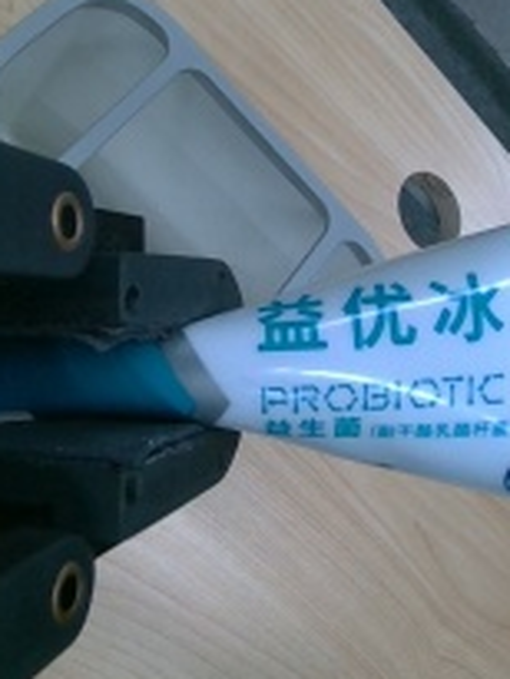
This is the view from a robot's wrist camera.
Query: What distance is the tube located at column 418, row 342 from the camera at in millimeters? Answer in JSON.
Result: {"estimate_mm": 88}
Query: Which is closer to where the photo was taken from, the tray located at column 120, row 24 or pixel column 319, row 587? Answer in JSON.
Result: {"estimate": "tray located at column 120, row 24"}
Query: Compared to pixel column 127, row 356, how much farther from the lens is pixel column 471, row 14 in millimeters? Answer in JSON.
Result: {"estimate_mm": 1275}
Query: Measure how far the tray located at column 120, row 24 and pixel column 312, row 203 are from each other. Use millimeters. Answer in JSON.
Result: {"estimate_mm": 86}
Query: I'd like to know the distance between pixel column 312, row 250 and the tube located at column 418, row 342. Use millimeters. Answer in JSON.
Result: {"estimate_mm": 167}
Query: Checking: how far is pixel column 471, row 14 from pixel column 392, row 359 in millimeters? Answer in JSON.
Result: {"estimate_mm": 1482}
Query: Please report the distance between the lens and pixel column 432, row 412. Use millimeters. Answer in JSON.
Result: {"estimate_mm": 88}
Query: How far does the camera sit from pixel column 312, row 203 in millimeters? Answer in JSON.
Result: {"estimate_mm": 245}
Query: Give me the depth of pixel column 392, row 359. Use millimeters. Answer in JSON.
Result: {"estimate_mm": 88}
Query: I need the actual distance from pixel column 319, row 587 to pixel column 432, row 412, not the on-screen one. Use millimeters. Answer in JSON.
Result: {"estimate_mm": 297}
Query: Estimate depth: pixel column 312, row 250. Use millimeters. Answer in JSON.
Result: {"estimate_mm": 252}
